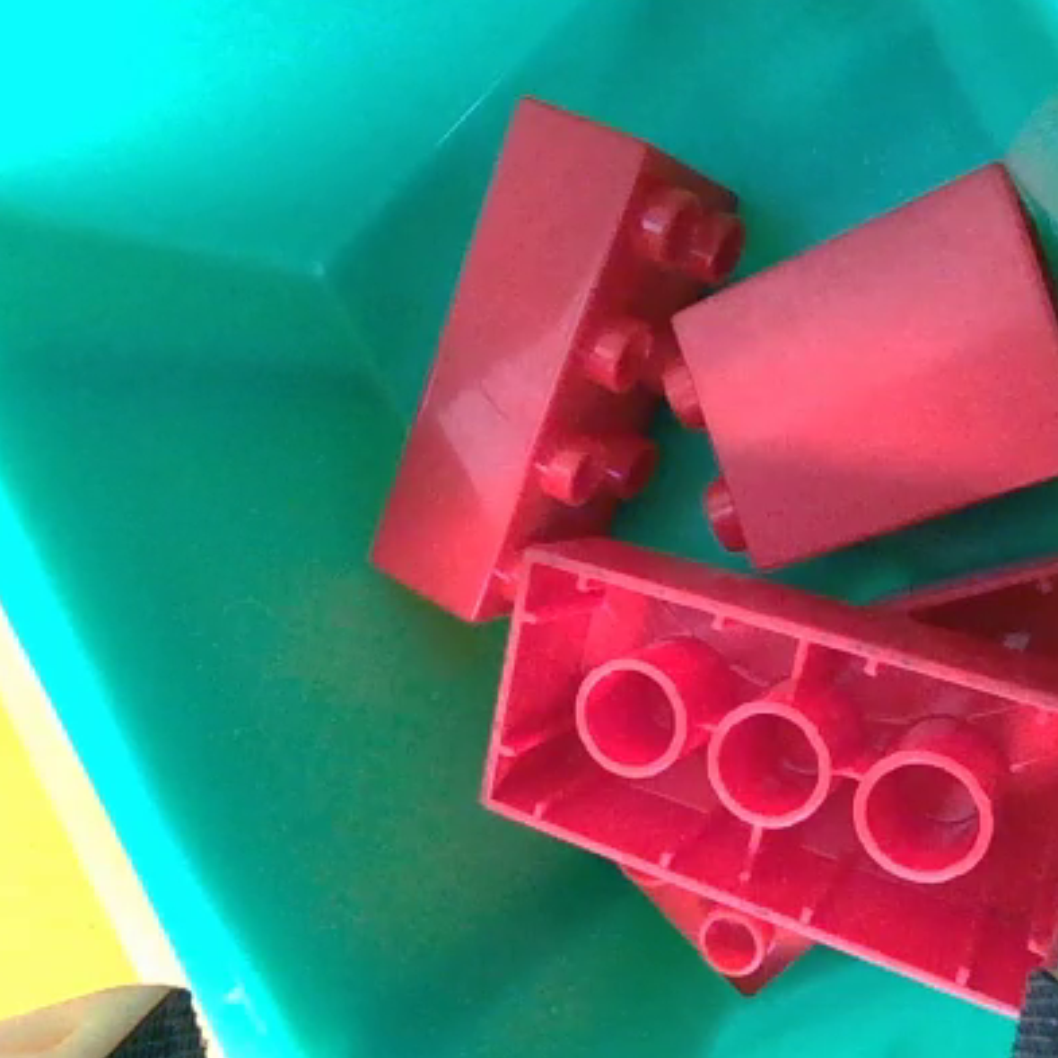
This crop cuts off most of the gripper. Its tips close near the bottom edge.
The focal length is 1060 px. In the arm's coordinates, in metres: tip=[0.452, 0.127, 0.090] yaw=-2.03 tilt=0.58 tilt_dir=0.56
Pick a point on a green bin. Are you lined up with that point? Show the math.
Green bin: pixel (133, 518)
Where the gripper would land: (746, 896)
Gap right in the image ≈ -0.073 m
Gap up in the image ≈ 0.044 m
Image right, in the arm's axes = (cos(yaw), sin(yaw)) = (cos(-2.03), sin(-2.03)) = (-0.443, -0.896)
Image up, in the arm's axes = (-sin(yaw), cos(yaw)) = (0.896, -0.443)
Move = gap right · image right + gap up · image up = -0.073 · (-0.443, -0.896) + 0.044 · (0.896, -0.443) = (0.072, 0.046) m
Target = tip + move = (0.452, 0.127) + (0.072, 0.046) = (0.524, 0.173) m
Distance to move = √(0.072² + 0.046²) = 0.085 m
Lined up (within 0.02 m)? 0.085 ≥ 0.02, so no
